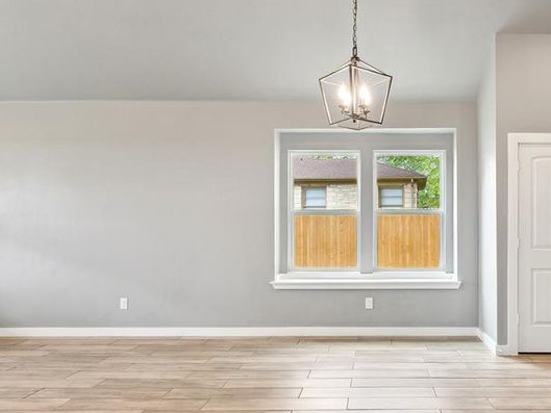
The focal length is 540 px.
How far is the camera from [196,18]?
506cm

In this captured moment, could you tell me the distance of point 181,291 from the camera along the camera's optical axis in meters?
5.94

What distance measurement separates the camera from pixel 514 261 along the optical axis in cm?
471

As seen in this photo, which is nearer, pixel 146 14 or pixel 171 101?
pixel 146 14

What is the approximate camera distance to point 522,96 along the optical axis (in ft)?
15.6

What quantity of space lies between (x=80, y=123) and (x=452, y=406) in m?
4.83

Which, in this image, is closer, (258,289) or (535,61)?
(535,61)

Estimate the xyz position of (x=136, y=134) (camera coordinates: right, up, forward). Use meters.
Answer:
(-1.49, 0.78, 6.10)

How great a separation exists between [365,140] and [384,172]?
42 centimetres

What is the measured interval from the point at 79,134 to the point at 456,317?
15.0ft

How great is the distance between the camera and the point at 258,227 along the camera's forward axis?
5.87 metres

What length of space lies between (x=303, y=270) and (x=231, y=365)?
5.93 feet

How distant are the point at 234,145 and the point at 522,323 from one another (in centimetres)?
345

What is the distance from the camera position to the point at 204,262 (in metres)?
5.92

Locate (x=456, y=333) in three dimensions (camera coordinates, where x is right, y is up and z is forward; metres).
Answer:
(1.94, -1.36, 5.55)

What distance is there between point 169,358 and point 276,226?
5.89 feet

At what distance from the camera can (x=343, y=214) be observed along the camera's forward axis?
20.2ft

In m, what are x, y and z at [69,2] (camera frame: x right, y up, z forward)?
(-1.80, 1.80, 5.05)

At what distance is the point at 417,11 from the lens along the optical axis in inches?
185

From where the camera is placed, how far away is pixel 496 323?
474 centimetres

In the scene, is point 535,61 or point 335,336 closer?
point 535,61
